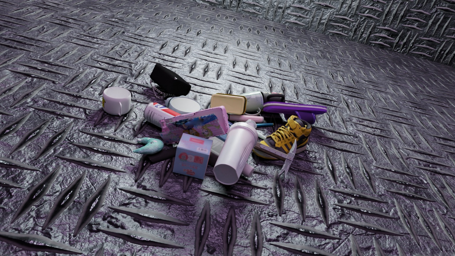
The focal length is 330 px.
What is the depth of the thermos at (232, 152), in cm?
93.5
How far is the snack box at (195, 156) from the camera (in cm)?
94.3
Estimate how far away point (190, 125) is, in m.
0.942
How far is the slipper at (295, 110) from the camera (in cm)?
131.9
